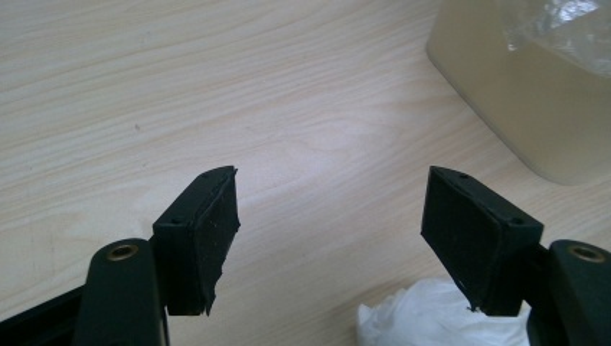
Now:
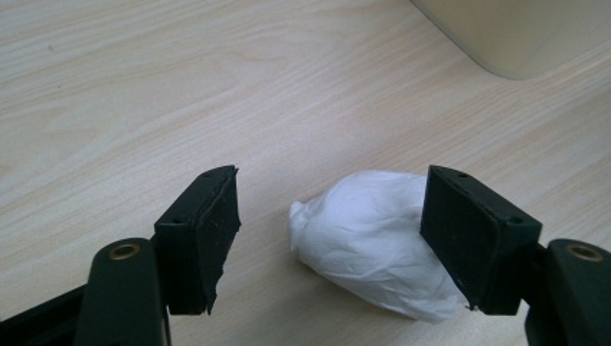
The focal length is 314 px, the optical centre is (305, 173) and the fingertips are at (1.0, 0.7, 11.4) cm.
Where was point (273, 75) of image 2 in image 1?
[336, 167]
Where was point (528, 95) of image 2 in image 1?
[577, 202]
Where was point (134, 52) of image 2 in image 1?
[209, 135]
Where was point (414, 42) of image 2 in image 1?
[467, 140]
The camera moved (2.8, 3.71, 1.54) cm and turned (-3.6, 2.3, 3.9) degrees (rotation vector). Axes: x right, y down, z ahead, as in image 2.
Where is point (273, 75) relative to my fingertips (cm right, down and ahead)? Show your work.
Match in image 1: (336, 167)
Lens distortion: small
With the camera's turn undone = (336, 167) rotated by (3.6, -2.3, -3.9) degrees = (322, 146)
Disparity in y = 146 - 75 = 71 px
Pixels from centre = 146 - 173 = -27 px
Depth = (focal length * move down - pixels from centre * move ahead) / disparity = (314 * 3.71 - (-27) * 1.54) / 71 = (1164.94 - (-41.58)) / 71 = 1206.52 / 71 = 17.0 cm
Right of the camera = (x - centre x) * depth / focal length = (273 - 305) * 17.0 / 314 = -1.7 cm
Down from the camera = (y - centre y) * depth / focal length = (75 - 173) * 17.0 / 314 = -5.3 cm
Offset = (right, down, depth) - fingertips = (-1.7, -5.3, 17.0) - (1.0, 0.7, 11.4) = (-2.7, -6.0, 5.6) cm
Between the fingers? no
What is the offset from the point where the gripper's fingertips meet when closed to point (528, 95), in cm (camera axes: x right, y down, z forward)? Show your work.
Match in image 1: (577, 202)
Lens distortion: small
With the camera's turn undone = (577, 202) rotated by (3.6, -2.3, -3.9) degrees = (556, 164)
Disparity in y = 164 - 95 = 69 px
Pixels from centre = 164 - 173 = -9 px
Depth = (focal length * move down - pixels from centre * move ahead) / disparity = (314 * 3.71 - (-9) * 1.54) / 69 = (1164.94 - (-13.86)) / 69 = 1178.8 / 69 = 17.1 cm
Right of the camera = (x - centre x) * depth / focal length = (528 - 305) * 17.1 / 314 = 12.1 cm
Down from the camera = (y - centre y) * depth / focal length = (95 - 173) * 17.1 / 314 = -4.2 cm
Offset = (right, down, depth) - fingertips = (12.1, -4.2, 17.1) - (1.0, 0.7, 11.4) = (11.1, -4.9, 5.7) cm
Between the fingers? no
